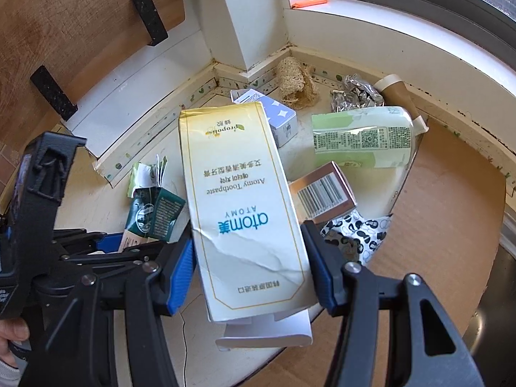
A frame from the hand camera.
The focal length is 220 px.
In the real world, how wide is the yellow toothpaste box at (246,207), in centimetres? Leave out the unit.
4.9
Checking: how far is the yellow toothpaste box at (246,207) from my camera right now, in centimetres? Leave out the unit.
10.1
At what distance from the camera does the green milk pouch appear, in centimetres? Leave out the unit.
20.7
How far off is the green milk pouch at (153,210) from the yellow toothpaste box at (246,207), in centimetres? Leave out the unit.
14.6
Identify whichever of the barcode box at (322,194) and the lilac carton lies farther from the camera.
lilac carton
